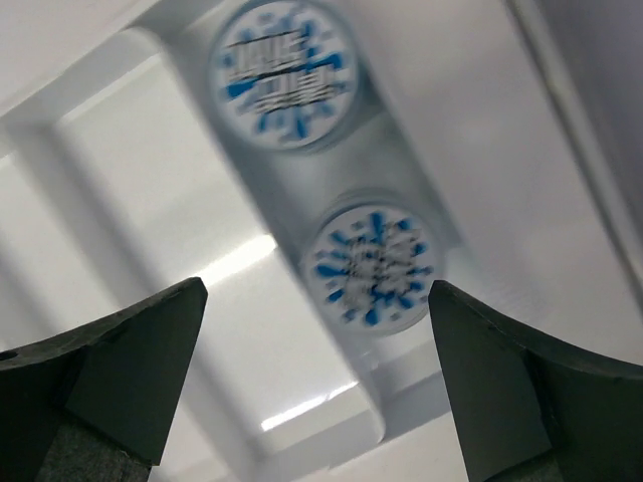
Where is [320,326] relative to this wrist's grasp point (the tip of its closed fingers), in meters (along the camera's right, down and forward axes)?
(0.000, 0.037, 0.099)

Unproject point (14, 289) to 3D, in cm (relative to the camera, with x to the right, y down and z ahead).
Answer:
(-20.5, 3.4, 25.3)

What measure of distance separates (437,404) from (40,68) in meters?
0.317

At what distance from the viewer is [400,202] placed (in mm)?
173

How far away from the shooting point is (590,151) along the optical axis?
9.23 inches

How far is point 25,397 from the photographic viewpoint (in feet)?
0.210

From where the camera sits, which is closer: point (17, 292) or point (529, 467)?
point (529, 467)

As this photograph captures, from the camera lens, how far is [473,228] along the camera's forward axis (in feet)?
0.774

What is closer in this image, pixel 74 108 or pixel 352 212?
pixel 352 212

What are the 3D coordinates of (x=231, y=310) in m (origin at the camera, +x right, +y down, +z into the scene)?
(-0.062, 0.046, 0.249)

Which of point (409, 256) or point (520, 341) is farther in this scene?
point (409, 256)

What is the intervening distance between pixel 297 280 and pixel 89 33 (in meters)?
0.188

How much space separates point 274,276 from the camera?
24.3cm

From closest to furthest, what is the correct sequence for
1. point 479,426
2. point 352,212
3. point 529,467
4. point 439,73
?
point 529,467 → point 479,426 → point 352,212 → point 439,73

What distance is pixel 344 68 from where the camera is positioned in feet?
0.525

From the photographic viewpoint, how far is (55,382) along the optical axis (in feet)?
0.232

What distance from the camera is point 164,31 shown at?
20.7cm

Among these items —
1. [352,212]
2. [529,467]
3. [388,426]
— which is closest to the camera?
[529,467]

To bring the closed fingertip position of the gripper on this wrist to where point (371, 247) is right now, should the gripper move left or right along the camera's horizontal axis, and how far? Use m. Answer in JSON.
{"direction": "right", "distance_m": 0.024}

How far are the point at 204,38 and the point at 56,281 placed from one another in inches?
7.03

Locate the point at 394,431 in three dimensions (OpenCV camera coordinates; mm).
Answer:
(41, 124, 251)

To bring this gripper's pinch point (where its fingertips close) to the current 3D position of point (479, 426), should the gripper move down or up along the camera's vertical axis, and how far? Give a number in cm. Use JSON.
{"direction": "down", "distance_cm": 2.9}

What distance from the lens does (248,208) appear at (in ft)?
0.771

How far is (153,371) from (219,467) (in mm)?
198

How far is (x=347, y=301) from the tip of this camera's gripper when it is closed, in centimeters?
3.2

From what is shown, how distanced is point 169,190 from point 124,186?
2.8 centimetres

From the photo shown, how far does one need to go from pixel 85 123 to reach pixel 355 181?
0.536ft
